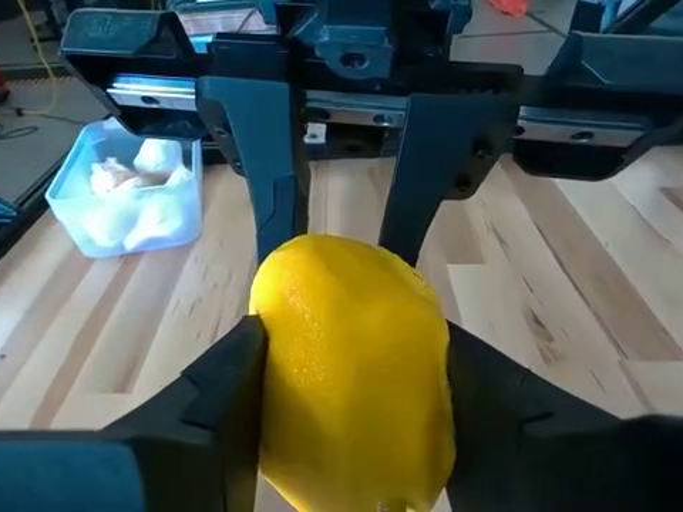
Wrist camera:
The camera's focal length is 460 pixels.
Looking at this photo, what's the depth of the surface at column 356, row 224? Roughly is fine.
approximately 44 centimeters
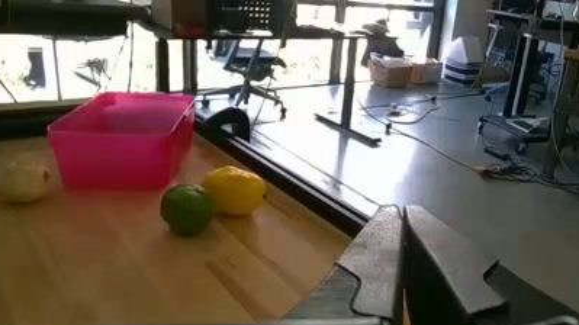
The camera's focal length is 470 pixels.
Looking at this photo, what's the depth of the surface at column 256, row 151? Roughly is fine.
approximately 65 centimeters
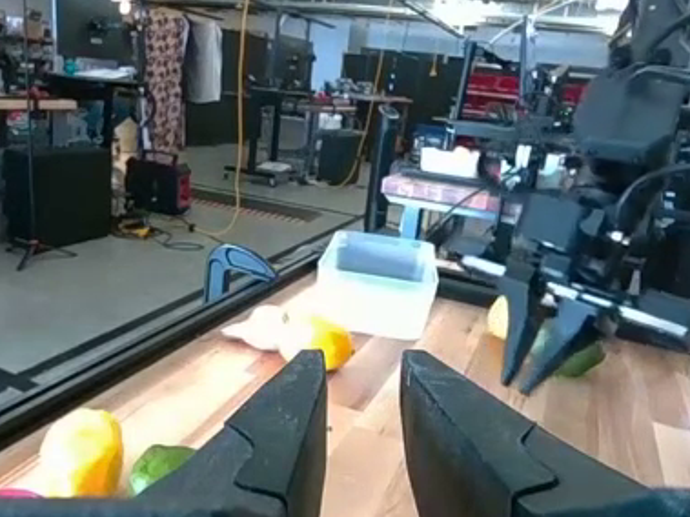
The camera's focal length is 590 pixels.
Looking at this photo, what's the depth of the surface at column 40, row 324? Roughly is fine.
approximately 249 centimeters
